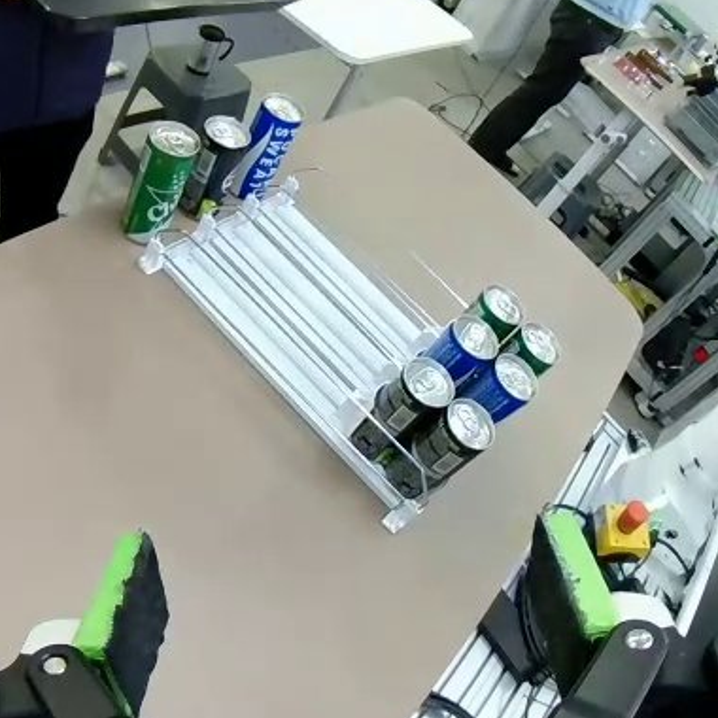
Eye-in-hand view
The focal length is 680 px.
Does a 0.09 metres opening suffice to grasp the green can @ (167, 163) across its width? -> yep
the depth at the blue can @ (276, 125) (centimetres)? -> It's about 74.3 centimetres away.
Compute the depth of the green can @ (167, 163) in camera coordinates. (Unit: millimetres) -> The green can @ (167, 163) sits about 633 millimetres away.
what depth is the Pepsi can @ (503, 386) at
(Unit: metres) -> Roughly 0.609 metres from the viewpoint.
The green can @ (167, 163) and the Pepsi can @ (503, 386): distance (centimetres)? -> My estimate is 38.0 centimetres.
